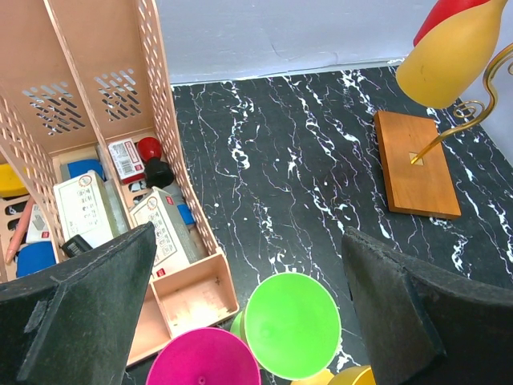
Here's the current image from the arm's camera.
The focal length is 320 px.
Would shoving the red disc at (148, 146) leftward bring it closer to the middle of the picture?
Answer: no
If the red disc slides left in the image, does the sideways gap between it and the green cup get smaller?
Answer: no
On a round trip from its current spot to the green cup and back, does the gripper's outbound leg head left in the camera view?
Answer: no
If the robot must leave behind whichever item appears nearer the top of the photo, which of the red disc or the green cup does it take?
Answer: the green cup
